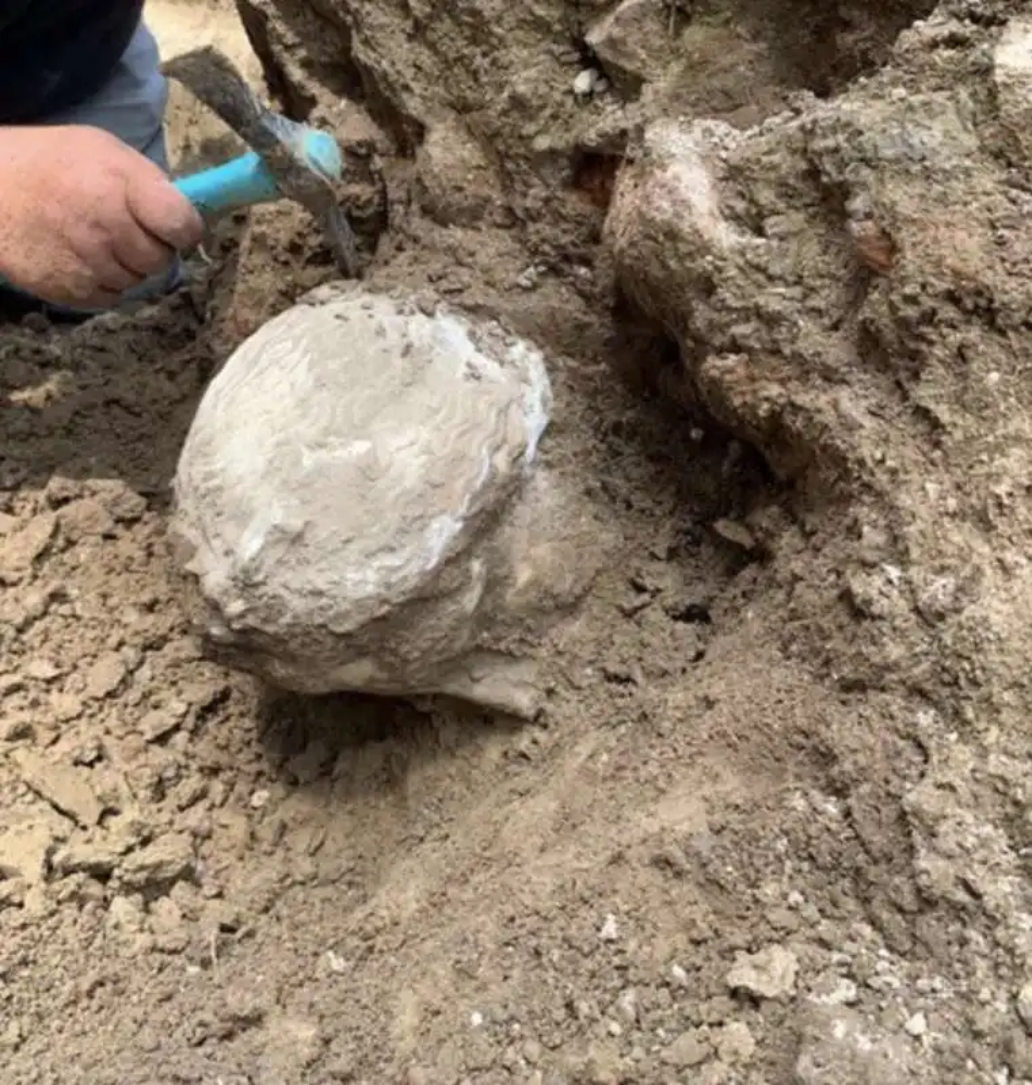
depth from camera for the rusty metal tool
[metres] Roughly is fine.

1.2

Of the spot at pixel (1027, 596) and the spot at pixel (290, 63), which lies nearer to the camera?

spot at pixel (1027, 596)

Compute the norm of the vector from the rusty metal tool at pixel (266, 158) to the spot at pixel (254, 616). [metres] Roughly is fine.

0.3

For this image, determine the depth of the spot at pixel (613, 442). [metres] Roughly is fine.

1.2

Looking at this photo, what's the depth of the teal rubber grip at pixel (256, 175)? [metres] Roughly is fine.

1.2

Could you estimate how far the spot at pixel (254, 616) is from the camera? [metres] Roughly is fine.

1.1

